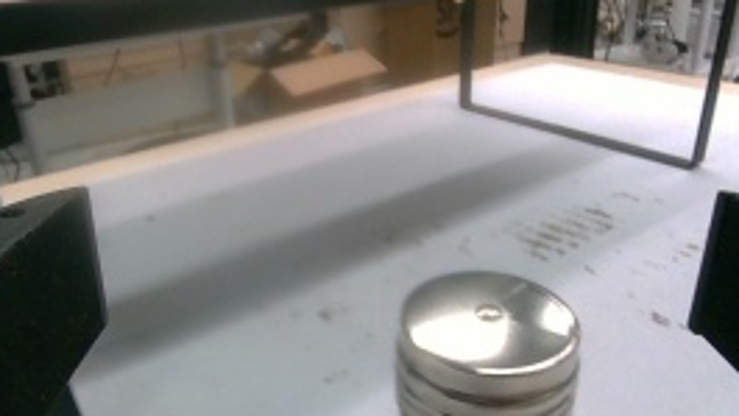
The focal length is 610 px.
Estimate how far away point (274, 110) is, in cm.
238.7
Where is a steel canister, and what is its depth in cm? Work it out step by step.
Pixel: (489, 397)
Endpoints: (397, 396), (575, 396)
Span in the image = 575 - 397 = 178 px
Actual span ≈ 3.9 cm
Distance from the camera = focal length * actual span / span in the image = 610 * 3.9 / 178 = 13.4 cm
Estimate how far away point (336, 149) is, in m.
0.467
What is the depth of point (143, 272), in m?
0.316
